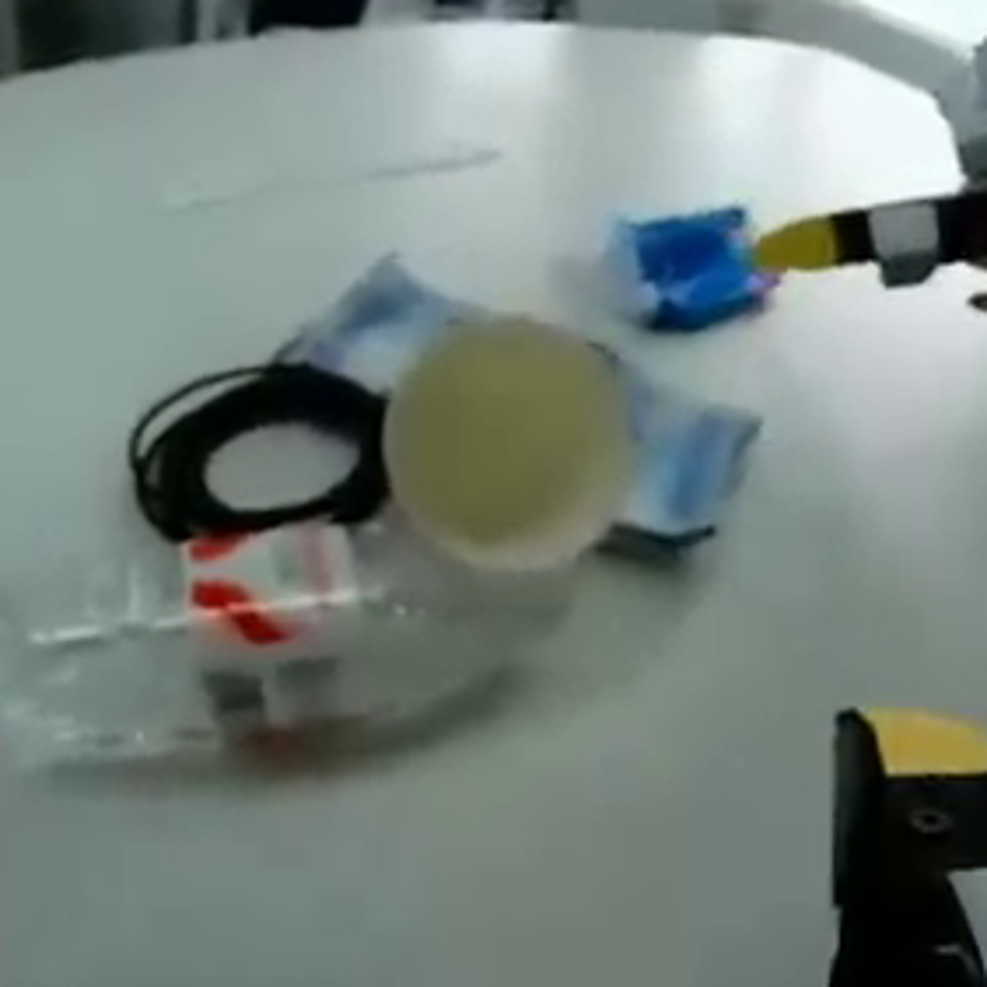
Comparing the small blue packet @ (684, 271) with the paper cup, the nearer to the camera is the paper cup.
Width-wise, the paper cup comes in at 6.9 cm.
